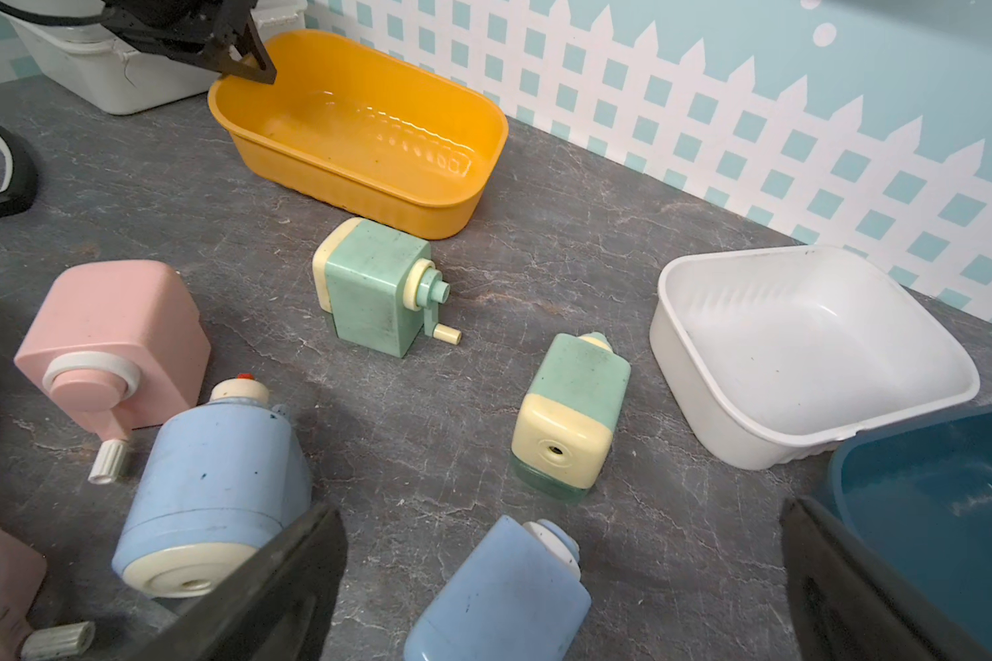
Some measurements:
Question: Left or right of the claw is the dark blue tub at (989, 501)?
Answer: right

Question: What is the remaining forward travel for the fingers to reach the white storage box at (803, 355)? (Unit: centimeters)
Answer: 29.0 cm

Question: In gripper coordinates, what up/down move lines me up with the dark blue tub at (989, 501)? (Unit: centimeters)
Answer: 21.1 cm down

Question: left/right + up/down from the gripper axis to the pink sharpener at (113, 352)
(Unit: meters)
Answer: 0.232 m to the left; 0.044 m down

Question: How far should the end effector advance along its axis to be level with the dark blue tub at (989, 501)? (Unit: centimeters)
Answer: 18.3 cm

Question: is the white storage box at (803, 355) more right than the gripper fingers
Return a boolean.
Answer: true

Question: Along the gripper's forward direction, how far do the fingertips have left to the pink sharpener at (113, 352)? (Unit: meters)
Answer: 0.127 m

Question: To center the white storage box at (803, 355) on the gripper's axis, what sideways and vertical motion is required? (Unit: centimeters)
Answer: 23.0 cm to the right; 15.5 cm down

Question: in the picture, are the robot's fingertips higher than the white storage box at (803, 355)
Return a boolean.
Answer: false

